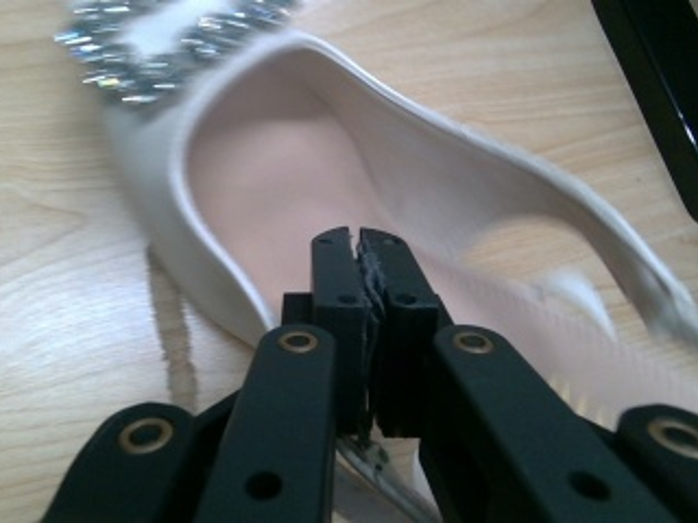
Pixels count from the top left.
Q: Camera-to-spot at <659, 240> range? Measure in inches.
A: Approximately 8.1 inches
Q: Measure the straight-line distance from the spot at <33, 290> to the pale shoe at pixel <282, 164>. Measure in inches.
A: Approximately 3.5 inches
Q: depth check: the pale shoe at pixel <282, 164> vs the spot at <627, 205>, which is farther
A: The spot at <627, 205>
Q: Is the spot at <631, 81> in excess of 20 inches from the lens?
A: No
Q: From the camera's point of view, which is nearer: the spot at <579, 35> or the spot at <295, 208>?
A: The spot at <295, 208>
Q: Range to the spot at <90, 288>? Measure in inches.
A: Approximately 5.4 inches
